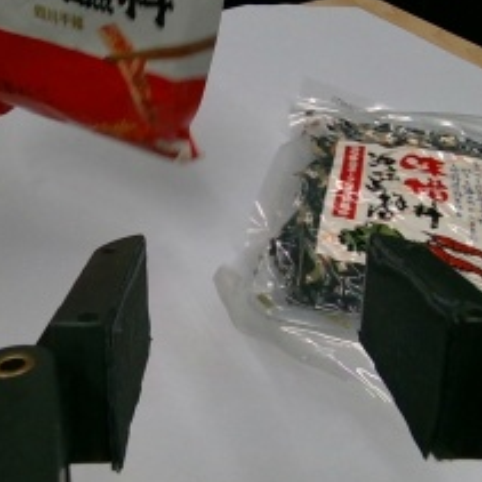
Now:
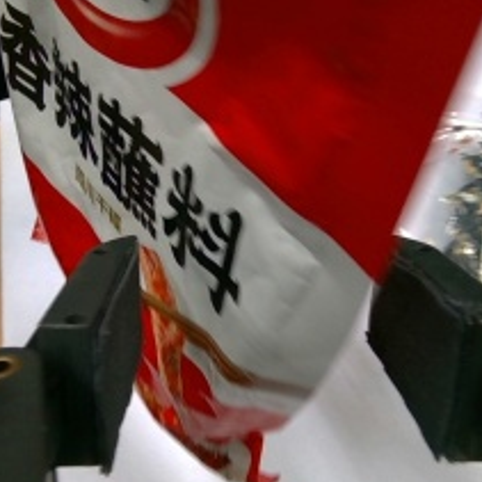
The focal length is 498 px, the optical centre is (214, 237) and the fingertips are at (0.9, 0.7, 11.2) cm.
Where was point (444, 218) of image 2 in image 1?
[293, 192]
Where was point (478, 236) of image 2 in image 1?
[317, 206]
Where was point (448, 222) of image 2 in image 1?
[296, 195]
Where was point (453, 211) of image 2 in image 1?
[300, 185]
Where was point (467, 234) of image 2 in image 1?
[308, 205]
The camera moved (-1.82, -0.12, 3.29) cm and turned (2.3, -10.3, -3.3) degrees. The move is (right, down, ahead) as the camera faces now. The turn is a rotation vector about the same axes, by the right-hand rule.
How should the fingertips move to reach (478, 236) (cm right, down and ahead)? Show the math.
Match in image 1: (317, 206)
Lens distortion: small
Corrected for the turn = (317, 206) rotated by (-2.3, 10.3, 3.3) degrees = (416, 234)
Shift in x = 416 - 478 = -62 px
Pixels from centre = 416 - 214 = 202 px
Depth = (focal length × move right - pixels from centre × move ahead) / shift = (498 × (-1.82) - 202 × 3.29) / (-62) = (-906.36 - 664.58) / (-62) = -1570.94 / (-62) = 25.3 cm
Right of the camera = (x - centre x) × depth / focal length = (478 - 214) × 25.3 / 498 = 13.4 cm
Down from the camera = (y - centre y) × depth / focal length = (236 - 237) × 25.3 / 498 = -0.1 cm
From the fingertips = (right, down, depth) - fingertips = (13.4, -0.1, 25.3) - (0.9, 0.7, 11.2) = (12.5, -0.8, 14.1) cm
Between the fingers? no
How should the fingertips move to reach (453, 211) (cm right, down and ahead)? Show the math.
Match in image 1: (300, 185)
Lens distortion: small
Corrected for the turn = (300, 185) rotated by (-2.3, 10.3, 3.3) degrees = (398, 211)
Shift in x = 398 - 453 = -55 px
Pixels from centre = 398 - 214 = 184 px
Depth = (focal length × move right - pixels from centre × move ahead) / shift = (498 × (-1.82) - 184 × 3.29) / (-55) = (-906.36 - 605.36) / (-55) = -1511.72 / (-55) = 27.5 cm
Right of the camera = (x - centre x) × depth / focal length = (453 - 214) × 27.5 / 498 = 13.2 cm
Down from the camera = (y - centre y) × depth / focal length = (211 - 237) × 27.5 / 498 = -1.4 cm
From the fingertips = (right, down, depth) - fingertips = (13.2, -1.4, 27.5) - (0.9, 0.7, 11.2) = (12.3, -2.1, 16.3) cm
Between the fingers? no
